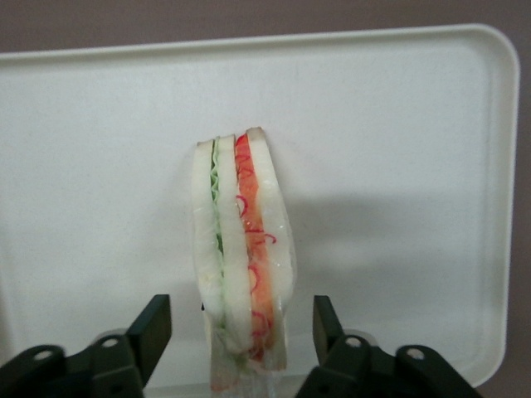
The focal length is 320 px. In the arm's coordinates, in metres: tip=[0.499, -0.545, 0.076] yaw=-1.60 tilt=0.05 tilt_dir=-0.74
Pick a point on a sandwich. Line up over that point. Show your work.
Sandwich: at (241, 265)
Spot straight below the gripper: (243, 306)
Gap right in the image: about -0.001 m
Gap up in the image: about 0.023 m
Image right, in the arm's axes = (cos(yaw), sin(yaw)) = (cos(-1.60), sin(-1.60)) = (-0.029, -1.000)
Image up, in the arm's axes = (-sin(yaw), cos(yaw)) = (1.000, -0.029)
Move = gap right * image right + gap up * image up = -0.001 * (-0.029, -1.000) + 0.023 * (1.000, -0.029) = (0.023, 0.000) m
New position = tip + move = (0.499, -0.545) + (0.023, 0.000) = (0.522, -0.545) m
Length of the move = sqrt(0.023^2 + 0.000^2) = 0.023 m
Lined up to begin with (within 0.02 m)? 0.023 >= 0.02, so no
